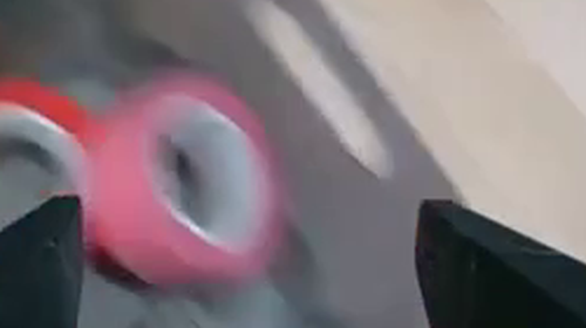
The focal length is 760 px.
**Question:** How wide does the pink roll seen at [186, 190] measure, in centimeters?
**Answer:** The pink roll seen at [186, 190]: about 5.6 centimeters.

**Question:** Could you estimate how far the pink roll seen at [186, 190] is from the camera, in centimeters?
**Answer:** 22.7 centimeters from the camera.

